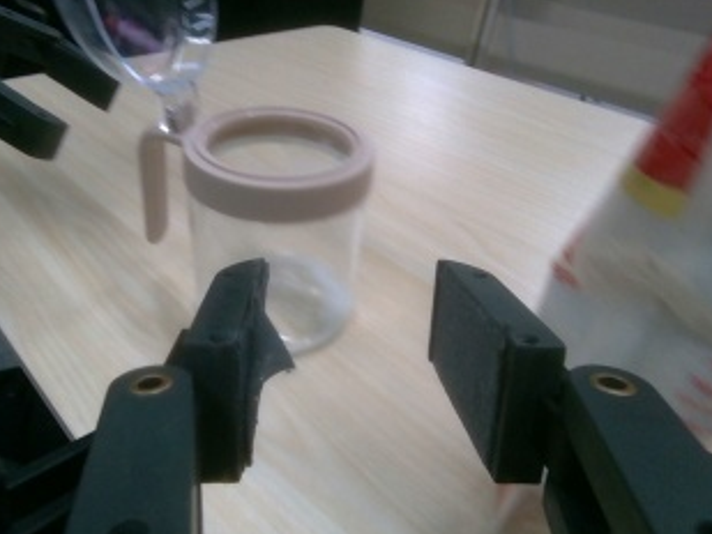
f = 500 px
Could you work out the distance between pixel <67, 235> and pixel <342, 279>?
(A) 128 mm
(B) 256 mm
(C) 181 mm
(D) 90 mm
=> C
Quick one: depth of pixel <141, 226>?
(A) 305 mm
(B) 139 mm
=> A
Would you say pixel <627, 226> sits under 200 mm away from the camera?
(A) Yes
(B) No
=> A
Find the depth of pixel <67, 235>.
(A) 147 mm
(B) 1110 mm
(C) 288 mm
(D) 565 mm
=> C
